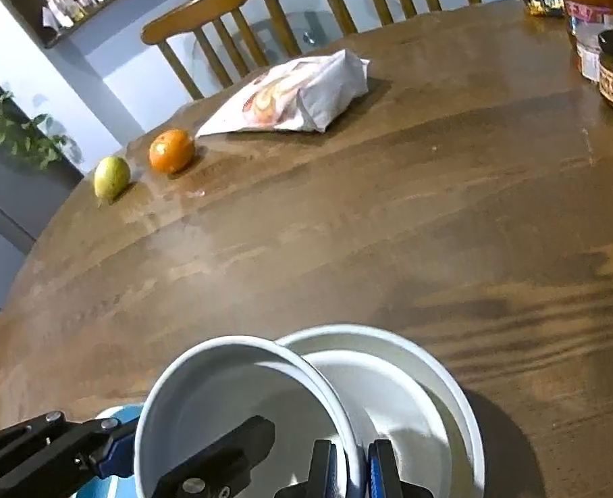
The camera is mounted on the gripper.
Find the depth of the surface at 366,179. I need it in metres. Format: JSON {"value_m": 0.354}
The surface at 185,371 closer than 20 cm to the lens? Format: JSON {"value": true}
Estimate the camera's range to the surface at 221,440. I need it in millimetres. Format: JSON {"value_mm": 126}
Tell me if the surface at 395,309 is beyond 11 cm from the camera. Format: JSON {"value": true}
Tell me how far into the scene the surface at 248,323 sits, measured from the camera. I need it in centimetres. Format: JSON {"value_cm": 30.4}
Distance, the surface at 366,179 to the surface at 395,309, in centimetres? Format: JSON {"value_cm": 13.8}
